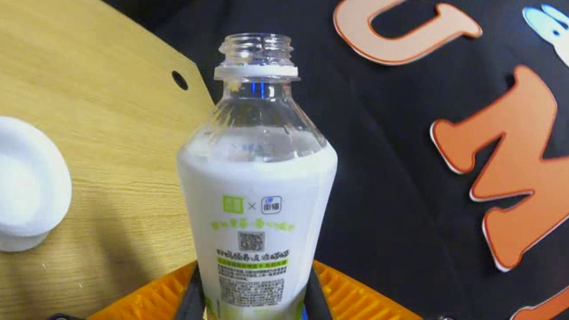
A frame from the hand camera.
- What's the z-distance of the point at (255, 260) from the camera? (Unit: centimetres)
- Maybe 9.5 centimetres.
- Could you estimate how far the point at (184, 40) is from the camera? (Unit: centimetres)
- 77.2 centimetres.
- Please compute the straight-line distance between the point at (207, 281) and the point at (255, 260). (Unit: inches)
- Around 1.3 inches, point to point.
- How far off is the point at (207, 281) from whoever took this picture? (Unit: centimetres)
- Roughly 10.9 centimetres.
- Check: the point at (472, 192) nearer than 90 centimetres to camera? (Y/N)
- Y.
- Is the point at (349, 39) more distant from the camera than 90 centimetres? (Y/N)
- N.
